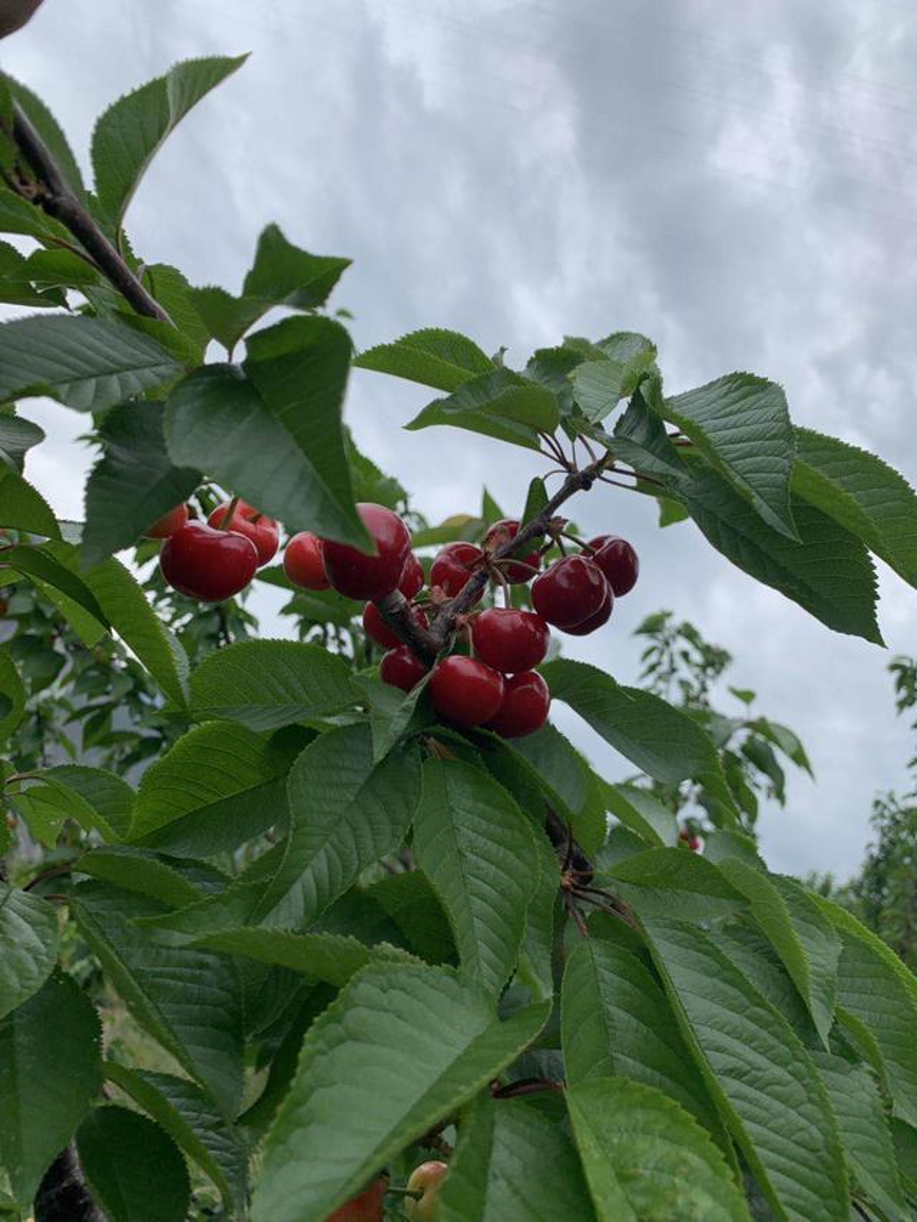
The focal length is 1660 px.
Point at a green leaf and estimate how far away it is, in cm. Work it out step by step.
Pixel: (476, 866)
Edges: (453, 762), (499, 992)
Span in pixels = sqrt((499 - 453)^2 + (992 - 762)^2) = 235 px
Real span: about 5.6 cm
Distance = focal length * real span / span in pixels = 1660 * 5.6 / 235 = 39.6 cm
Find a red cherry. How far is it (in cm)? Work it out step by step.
Pixel: (208, 562)
Edges: (159, 556), (257, 568)
Span in pixels = sqrt((257 - 159)^2 + (568 - 556)^2) = 99 px
Real span: about 2.6 cm
Distance = focal length * real span / span in pixels = 1660 * 2.6 / 99 = 43.6 cm
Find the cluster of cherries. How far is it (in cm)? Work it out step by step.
Pixel: (397, 566)
Edges: (148, 532), (599, 626)
Span in pixels = sqrt((599 - 148)^2 + (626 - 532)^2) = 461 px
Real span: about 12.5 cm
Distance = focal length * real span / span in pixels = 1660 * 12.5 / 461 = 45.0 cm
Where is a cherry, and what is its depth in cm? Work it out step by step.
Pixel: (364, 565)
Edges: (344, 593), (397, 515)
Span in pixels = sqrt((397 - 344)^2 + (593 - 515)^2) = 94 px
Real span: about 2.4 cm
Distance = focal length * real span / span in pixels = 1660 * 2.4 / 94 = 42.4 cm
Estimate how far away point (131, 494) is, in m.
0.367
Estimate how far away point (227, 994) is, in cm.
40.5
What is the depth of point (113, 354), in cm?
37.4
